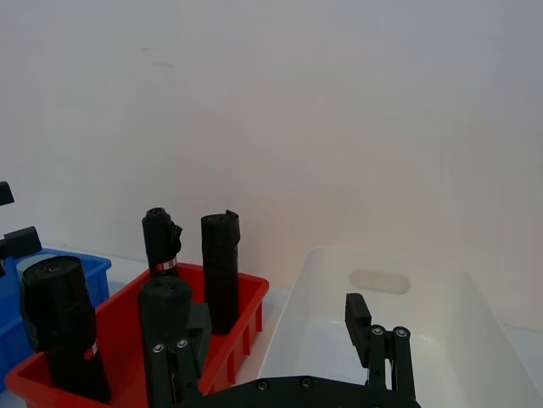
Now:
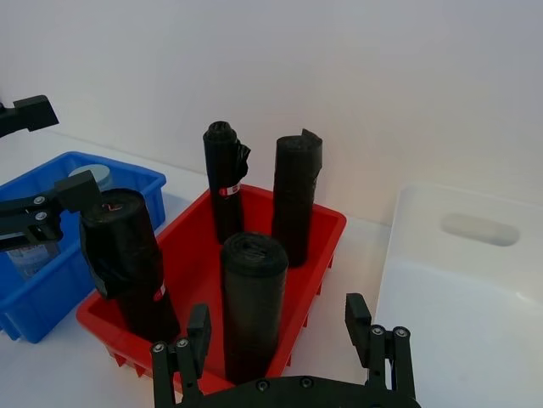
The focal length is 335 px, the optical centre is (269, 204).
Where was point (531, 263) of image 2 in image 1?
[424, 306]
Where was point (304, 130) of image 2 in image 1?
[227, 211]
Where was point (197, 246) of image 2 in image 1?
[135, 321]
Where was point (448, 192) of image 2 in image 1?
[347, 252]
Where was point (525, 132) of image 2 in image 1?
[396, 201]
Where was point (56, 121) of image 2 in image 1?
[12, 200]
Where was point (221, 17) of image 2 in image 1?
[161, 131]
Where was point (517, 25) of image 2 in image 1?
[367, 128]
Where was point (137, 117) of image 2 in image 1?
[89, 215]
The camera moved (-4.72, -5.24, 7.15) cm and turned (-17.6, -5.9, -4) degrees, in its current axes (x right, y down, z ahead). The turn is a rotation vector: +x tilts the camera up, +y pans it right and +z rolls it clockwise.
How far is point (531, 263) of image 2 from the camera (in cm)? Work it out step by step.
In image 1: (424, 306)
Lens distortion: small
With the camera's turn undone = (424, 306) rotated by (17.6, 5.9, 4) degrees = (455, 214)
Disparity in x = 455 - 531 = -76 px
Pixels from centre = 455 - 269 = 186 px
Depth = (focal length * move right - pixels from centre * move ahead) / disparity = (335 * (-4.72) - 186 * 7.15) / (-76) = (-1581.2 - 1329.9) / (-76) = -2911.1 / (-76) = 38.3 cm
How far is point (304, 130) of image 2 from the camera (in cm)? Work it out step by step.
In image 1: (227, 211)
Lens distortion: small
With the camera's turn undone = (227, 211) rotated by (17.6, 5.9, 4) degrees = (264, 104)
Disparity in x = 264 - 304 = -40 px
Pixels from centre = 264 - 269 = -5 px
Depth = (focal length * move right - pixels from centre * move ahead) / disparity = (335 * (-4.72) - (-5) * 7.15) / (-40) = (-1581.2 - (-35.75)) / (-40) = -1545.45 / (-40) = 38.6 cm
